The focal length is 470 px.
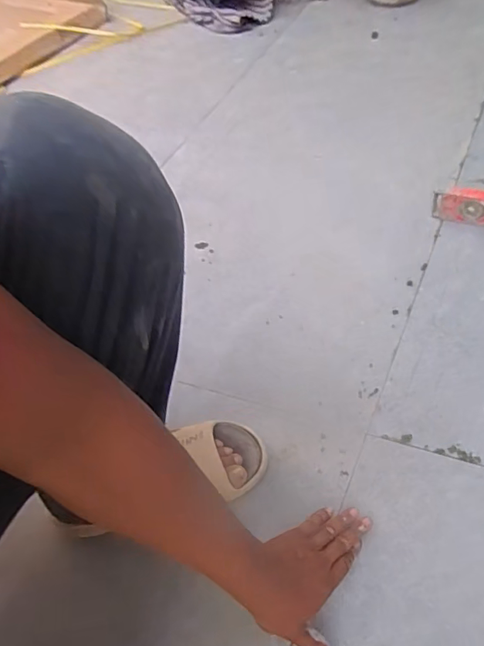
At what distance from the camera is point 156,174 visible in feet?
1.121

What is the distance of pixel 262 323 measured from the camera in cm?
77.0

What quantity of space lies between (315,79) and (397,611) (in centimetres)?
119.8

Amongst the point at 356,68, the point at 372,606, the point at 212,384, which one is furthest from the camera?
the point at 356,68

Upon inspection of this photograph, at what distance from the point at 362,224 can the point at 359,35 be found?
0.740m

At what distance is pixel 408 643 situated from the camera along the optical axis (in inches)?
16.42

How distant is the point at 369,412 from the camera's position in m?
0.624

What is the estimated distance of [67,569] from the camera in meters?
0.577

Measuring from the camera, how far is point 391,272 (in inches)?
30.70

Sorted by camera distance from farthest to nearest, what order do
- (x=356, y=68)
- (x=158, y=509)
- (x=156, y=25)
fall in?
(x=156, y=25) > (x=356, y=68) > (x=158, y=509)

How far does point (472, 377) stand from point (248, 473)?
34.6cm

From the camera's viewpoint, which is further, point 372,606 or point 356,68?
point 356,68

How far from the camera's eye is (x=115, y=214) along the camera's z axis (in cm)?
30.5

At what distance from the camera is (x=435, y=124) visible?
104.1cm

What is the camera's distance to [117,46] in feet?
5.042

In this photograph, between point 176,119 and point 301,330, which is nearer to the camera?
point 301,330

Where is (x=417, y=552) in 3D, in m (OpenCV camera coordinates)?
(0.207, 0.271, 0.477)

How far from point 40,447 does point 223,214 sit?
0.742 meters

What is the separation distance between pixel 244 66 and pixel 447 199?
749 millimetres

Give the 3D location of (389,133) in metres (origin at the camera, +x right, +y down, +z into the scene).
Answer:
(0.337, -0.393, 1.055)

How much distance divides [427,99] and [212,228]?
1.978 feet

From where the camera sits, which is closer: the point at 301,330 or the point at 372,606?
the point at 372,606

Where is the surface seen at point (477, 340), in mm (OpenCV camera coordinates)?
(364, 28, 658)
